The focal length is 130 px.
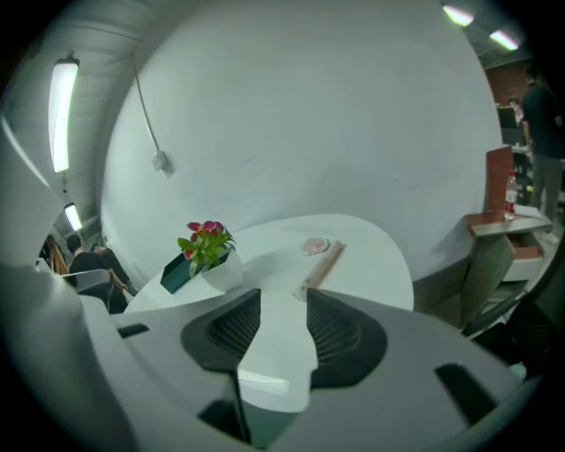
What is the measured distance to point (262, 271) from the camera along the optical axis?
27.1 cm

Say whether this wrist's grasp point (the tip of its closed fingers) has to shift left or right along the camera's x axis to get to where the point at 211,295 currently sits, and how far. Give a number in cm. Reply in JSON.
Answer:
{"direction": "left", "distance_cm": 15.2}

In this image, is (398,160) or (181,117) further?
(181,117)

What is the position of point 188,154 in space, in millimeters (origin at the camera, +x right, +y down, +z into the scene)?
(-465, -356, 542)

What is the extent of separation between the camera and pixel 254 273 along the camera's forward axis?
277mm

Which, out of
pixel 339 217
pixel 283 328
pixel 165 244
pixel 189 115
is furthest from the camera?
pixel 165 244

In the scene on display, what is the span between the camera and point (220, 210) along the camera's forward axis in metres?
0.64

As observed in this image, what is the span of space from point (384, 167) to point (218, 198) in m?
0.73

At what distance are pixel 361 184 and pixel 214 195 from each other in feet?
2.14

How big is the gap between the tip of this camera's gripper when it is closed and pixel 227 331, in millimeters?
51

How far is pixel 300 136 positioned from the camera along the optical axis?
1.405 ft

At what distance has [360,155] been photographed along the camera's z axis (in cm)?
41.0

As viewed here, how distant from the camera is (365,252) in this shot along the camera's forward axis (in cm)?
19.0

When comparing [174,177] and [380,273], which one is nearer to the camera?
[380,273]

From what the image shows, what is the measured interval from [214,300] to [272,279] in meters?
0.17

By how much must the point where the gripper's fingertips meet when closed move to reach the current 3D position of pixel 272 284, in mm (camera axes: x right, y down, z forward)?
(-9, 52, 116)

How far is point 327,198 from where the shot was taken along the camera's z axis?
1.658 feet

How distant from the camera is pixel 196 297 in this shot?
0.28 metres

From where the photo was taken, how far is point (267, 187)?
54.1cm

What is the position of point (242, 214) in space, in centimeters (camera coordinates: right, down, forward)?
(-18.7, -5.3, 62.4)

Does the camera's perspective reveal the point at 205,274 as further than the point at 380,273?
Yes

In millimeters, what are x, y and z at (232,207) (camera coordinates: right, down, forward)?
(-235, -87, 618)

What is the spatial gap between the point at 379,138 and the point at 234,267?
60.3cm

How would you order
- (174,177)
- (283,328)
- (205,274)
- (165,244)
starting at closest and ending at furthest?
(283,328), (205,274), (174,177), (165,244)

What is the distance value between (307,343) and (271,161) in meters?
0.54

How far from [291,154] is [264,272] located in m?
0.42

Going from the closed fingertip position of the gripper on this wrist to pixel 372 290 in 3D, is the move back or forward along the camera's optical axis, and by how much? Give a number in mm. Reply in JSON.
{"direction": "forward", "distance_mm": 26}
